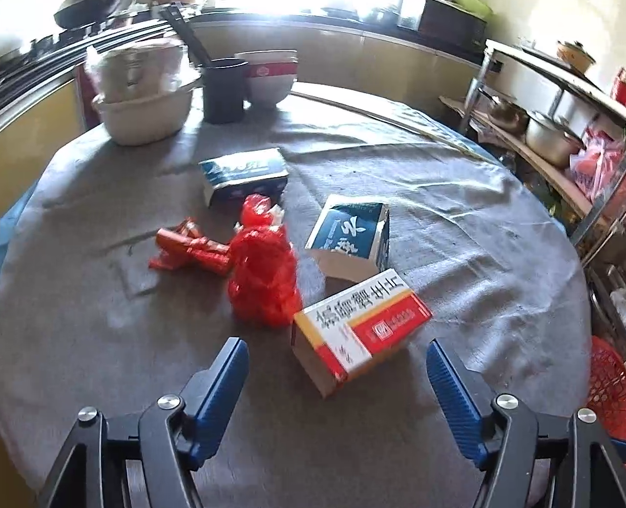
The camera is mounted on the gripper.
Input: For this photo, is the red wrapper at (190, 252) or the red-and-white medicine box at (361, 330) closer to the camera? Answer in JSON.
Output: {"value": "red-and-white medicine box"}
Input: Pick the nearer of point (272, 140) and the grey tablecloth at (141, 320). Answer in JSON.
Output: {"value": "grey tablecloth at (141, 320)"}
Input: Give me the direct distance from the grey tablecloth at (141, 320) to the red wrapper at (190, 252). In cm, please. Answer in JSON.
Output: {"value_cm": 6.9}
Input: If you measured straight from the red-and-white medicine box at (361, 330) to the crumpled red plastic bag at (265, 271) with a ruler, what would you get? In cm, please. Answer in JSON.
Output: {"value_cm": 7.1}
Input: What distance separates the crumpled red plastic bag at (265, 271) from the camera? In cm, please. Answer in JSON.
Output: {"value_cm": 19.2}
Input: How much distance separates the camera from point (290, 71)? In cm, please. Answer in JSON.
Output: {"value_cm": 46.6}
